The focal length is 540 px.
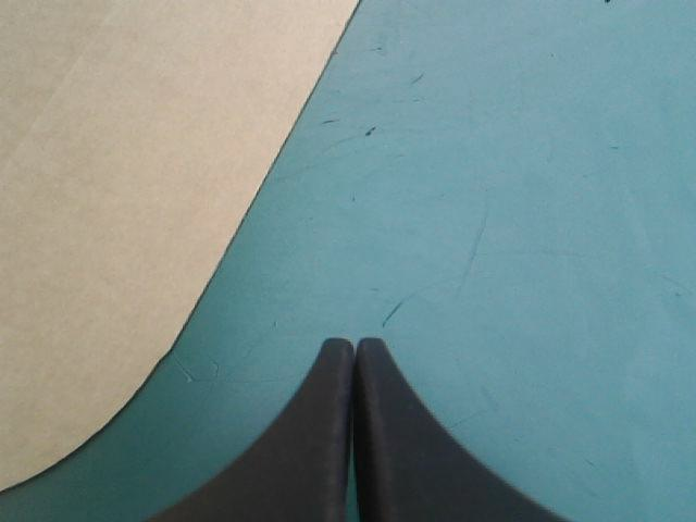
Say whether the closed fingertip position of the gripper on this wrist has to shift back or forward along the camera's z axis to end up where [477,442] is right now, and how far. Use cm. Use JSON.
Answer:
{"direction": "forward", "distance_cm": 6.5}

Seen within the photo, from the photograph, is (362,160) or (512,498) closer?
(512,498)

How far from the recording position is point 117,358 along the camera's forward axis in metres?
0.20

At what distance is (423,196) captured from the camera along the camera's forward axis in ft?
0.71

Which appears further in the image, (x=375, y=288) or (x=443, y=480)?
(x=375, y=288)

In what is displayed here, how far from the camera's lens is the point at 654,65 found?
23.3 centimetres

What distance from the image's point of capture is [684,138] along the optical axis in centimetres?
22.2

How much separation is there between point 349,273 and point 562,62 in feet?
0.43

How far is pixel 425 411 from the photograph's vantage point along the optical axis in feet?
0.29

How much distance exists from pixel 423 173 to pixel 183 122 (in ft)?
0.34

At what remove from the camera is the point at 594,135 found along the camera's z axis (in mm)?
223

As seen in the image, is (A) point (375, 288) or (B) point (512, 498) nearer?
(B) point (512, 498)

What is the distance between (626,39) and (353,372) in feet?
0.70

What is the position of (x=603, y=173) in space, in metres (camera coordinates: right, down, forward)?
(0.103, -0.025, 0.217)

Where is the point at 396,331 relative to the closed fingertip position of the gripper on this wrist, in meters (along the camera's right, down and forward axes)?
(0.017, 0.003, 0.078)

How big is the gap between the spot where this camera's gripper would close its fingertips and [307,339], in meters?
0.08

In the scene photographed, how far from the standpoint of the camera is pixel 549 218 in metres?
0.21

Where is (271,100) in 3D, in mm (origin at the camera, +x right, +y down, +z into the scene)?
(-32, -58, 229)

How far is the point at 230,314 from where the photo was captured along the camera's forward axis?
0.674 ft

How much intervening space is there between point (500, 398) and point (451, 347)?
2.4 centimetres

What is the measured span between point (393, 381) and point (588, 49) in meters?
0.20

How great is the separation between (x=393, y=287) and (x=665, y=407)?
102 mm

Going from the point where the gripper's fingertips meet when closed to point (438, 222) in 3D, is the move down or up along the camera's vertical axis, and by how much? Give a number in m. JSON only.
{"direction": "up", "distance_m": 0.037}

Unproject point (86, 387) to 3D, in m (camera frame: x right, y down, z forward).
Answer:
(-0.095, 0.056, 0.198)

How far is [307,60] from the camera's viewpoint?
0.769ft
